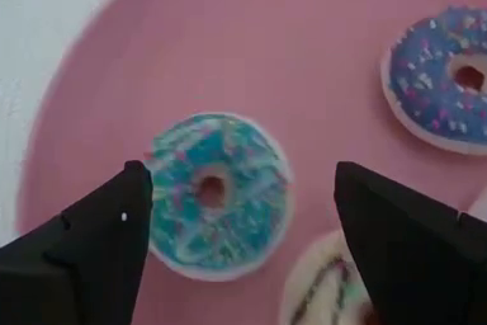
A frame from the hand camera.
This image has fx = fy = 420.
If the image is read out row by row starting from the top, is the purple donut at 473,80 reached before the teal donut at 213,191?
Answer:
Yes.
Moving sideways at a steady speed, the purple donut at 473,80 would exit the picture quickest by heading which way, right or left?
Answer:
Right.
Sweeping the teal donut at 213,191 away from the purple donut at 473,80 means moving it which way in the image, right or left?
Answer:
Left.
